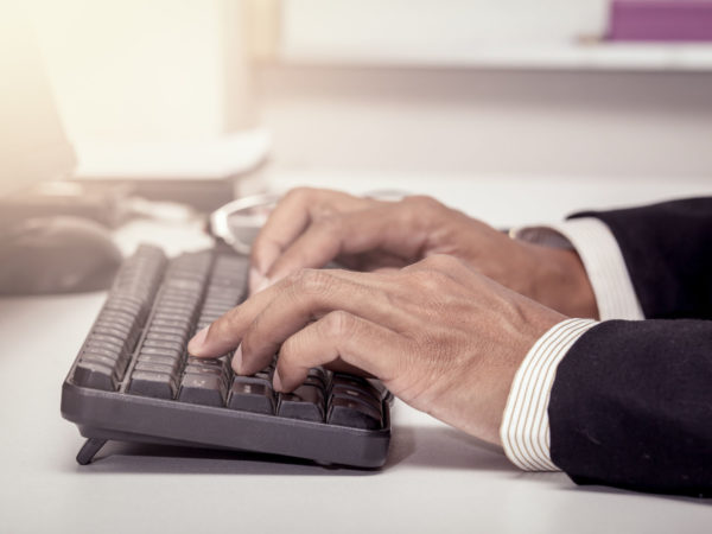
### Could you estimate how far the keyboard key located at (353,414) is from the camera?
Approx. 0.639 m.

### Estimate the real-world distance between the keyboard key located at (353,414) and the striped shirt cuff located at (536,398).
Approx. 0.083 m.

